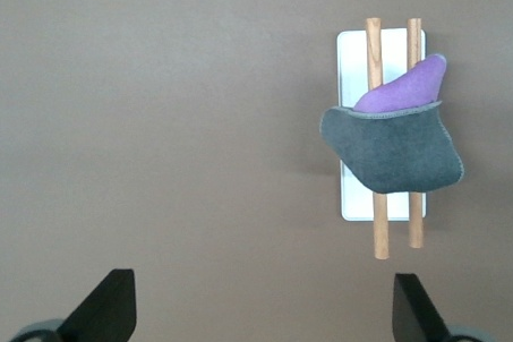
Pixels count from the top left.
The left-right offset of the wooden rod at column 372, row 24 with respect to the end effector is 3.3 inches right.
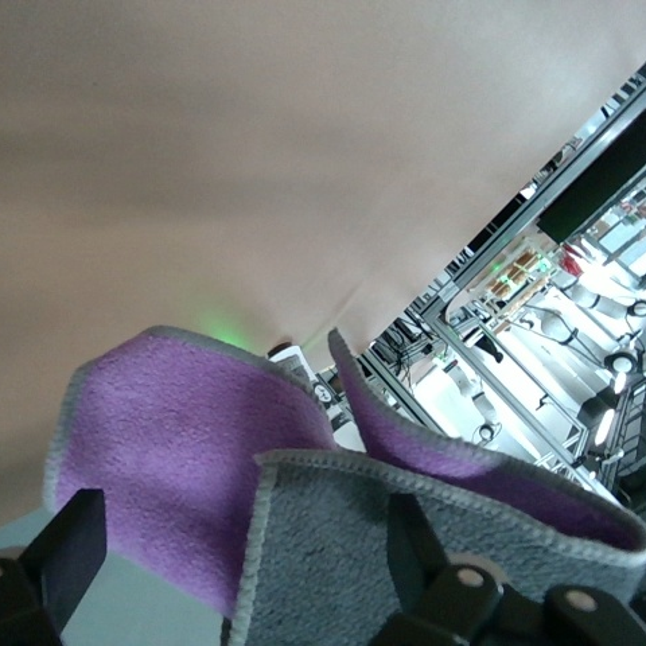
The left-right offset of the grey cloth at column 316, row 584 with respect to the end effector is 0.9 inches right.
